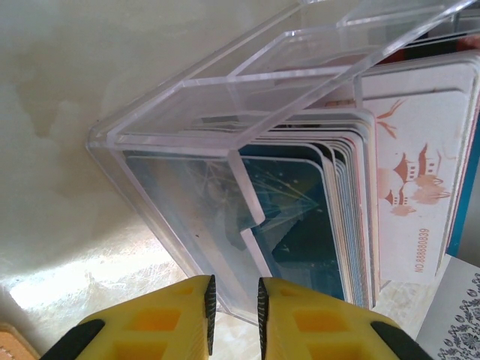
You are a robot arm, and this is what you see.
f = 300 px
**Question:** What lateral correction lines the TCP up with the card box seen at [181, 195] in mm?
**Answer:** left 15

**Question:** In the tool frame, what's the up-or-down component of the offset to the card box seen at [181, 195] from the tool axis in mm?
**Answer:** up 34

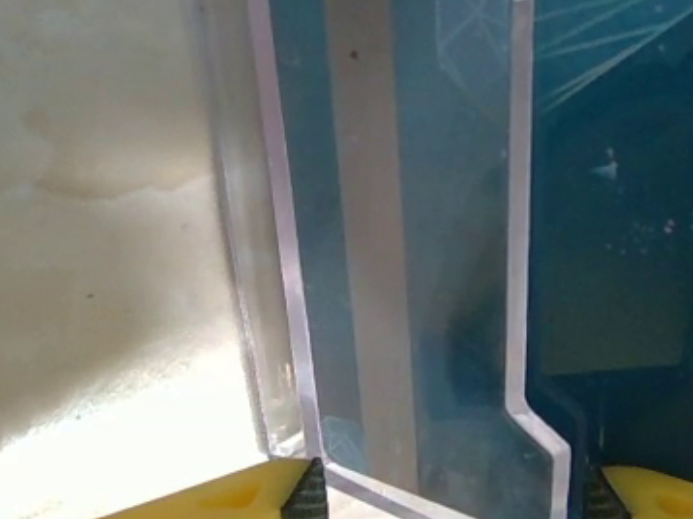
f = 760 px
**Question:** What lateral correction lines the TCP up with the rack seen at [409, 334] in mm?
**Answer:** left 6

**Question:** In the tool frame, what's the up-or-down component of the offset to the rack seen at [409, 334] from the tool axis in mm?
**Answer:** up 22

